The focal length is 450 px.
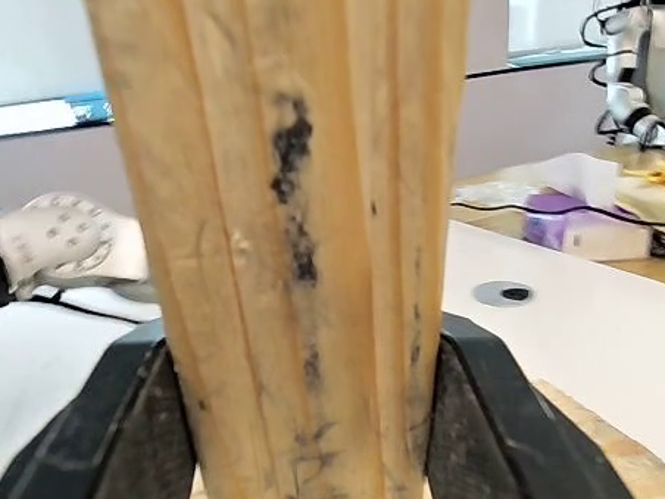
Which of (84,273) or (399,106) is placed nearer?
(399,106)

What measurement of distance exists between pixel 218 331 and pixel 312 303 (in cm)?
1.4

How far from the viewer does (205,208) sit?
60mm

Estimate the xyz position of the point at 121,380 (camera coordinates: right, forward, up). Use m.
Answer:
(-0.031, 0.061, -0.019)

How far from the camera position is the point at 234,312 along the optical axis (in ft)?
0.20

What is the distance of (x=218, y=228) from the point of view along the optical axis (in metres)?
0.06

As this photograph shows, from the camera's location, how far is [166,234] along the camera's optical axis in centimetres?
6.0

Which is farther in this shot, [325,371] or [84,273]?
[84,273]

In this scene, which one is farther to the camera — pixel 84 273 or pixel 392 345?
pixel 84 273

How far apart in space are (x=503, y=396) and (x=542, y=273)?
464 millimetres

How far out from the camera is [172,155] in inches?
2.31

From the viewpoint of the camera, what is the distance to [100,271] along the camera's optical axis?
307 millimetres

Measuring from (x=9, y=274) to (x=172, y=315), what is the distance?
0.922ft

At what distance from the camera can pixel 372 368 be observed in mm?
66

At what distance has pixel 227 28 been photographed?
5.7 cm

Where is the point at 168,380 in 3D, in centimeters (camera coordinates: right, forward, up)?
(-2.6, 6.6, -2.0)

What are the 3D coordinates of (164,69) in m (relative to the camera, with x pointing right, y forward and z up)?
(-0.021, 0.057, 0.022)

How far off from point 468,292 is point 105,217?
343mm

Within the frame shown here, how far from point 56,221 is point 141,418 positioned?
11.22 inches

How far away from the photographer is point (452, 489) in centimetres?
6.6
